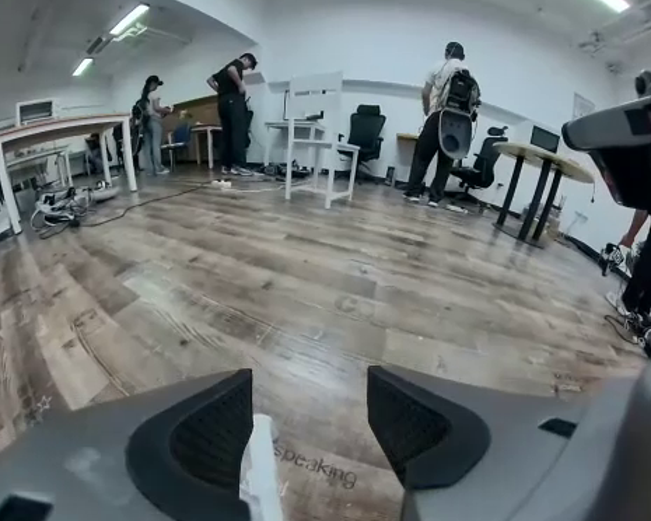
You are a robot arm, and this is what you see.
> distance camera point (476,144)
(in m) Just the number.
2.50
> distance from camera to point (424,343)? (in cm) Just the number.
45
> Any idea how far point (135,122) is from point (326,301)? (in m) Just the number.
3.86
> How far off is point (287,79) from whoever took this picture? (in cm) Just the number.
272
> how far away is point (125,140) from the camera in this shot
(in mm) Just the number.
1259
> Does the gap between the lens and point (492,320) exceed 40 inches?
no
